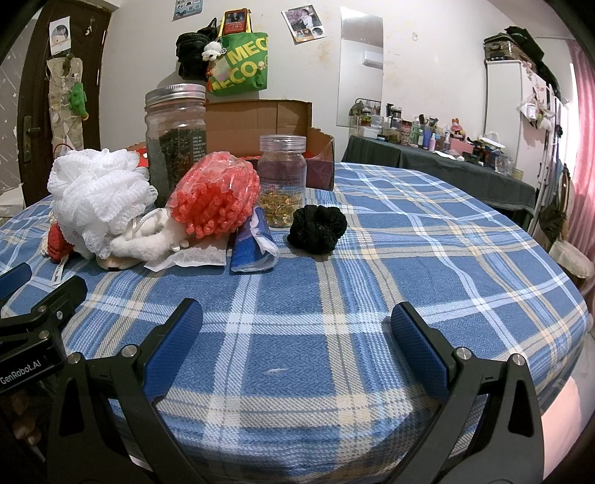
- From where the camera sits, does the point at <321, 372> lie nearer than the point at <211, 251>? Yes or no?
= Yes.
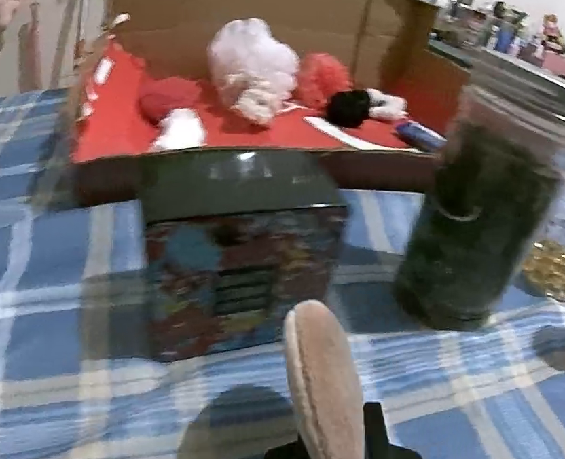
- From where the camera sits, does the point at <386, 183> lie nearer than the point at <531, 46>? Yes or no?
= Yes.
